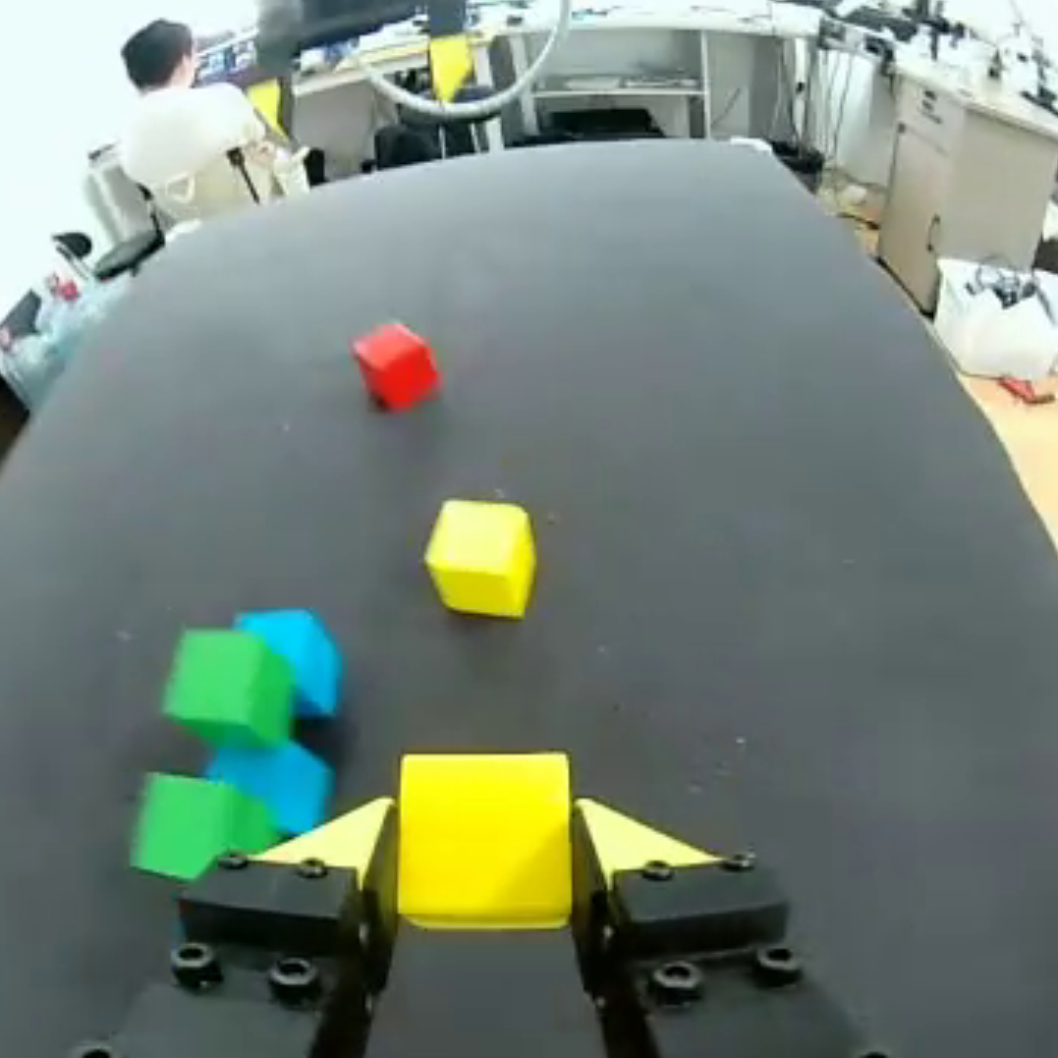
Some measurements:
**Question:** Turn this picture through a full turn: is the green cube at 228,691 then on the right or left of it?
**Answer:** Left.

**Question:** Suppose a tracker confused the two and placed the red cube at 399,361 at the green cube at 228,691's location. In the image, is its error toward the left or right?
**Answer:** Left.

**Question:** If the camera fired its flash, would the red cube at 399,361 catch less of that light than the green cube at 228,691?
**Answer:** Yes.

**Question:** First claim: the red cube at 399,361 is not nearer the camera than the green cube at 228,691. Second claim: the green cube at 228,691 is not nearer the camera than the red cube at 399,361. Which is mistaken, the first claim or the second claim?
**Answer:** The second claim.

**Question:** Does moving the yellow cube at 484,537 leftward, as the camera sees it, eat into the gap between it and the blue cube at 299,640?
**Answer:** Yes.

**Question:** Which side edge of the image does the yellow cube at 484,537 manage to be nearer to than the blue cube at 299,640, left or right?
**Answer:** Right.

